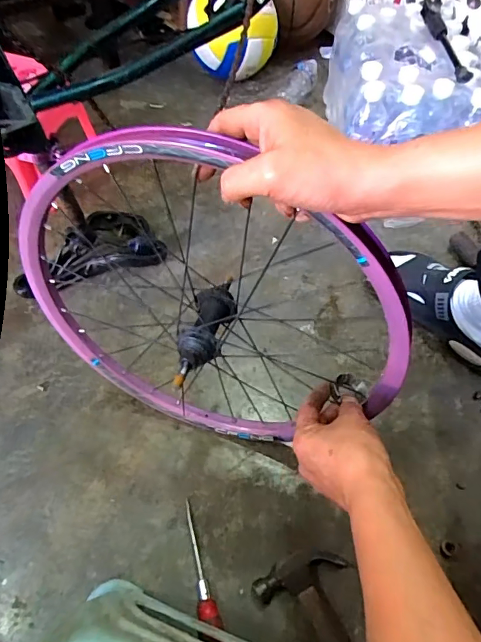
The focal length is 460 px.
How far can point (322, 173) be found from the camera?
0.977 feet

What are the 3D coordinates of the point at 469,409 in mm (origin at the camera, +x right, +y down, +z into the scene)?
(337, 130, 677)

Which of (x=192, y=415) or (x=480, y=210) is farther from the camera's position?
(x=192, y=415)

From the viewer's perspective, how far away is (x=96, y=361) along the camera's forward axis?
607mm

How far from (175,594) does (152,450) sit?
6.93 inches

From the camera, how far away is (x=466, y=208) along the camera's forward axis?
28.9 cm

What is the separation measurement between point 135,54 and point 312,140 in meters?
0.966

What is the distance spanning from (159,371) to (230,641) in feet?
1.170

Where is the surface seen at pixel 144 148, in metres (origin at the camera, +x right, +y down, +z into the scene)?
(-0.073, -0.130, 0.346)

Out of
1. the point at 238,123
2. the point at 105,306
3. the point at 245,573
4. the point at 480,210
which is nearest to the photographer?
the point at 480,210

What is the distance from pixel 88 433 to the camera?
0.638 metres

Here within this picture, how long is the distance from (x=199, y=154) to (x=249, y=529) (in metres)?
0.450

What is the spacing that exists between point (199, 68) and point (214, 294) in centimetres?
80.2

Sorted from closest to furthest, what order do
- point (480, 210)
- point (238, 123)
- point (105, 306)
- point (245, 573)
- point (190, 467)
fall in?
point (480, 210) < point (238, 123) < point (245, 573) < point (190, 467) < point (105, 306)

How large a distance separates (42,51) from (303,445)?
124.2cm

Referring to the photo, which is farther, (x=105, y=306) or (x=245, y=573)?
(x=105, y=306)

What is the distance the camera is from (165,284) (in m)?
0.797

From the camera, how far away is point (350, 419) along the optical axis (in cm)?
41.1

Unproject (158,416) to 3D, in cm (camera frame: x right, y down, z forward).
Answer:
(-11.8, 13.7, 65.8)

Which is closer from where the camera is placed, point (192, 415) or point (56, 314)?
point (56, 314)

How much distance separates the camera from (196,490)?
0.603 meters

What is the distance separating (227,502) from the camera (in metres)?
0.597

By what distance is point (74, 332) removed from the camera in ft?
1.893
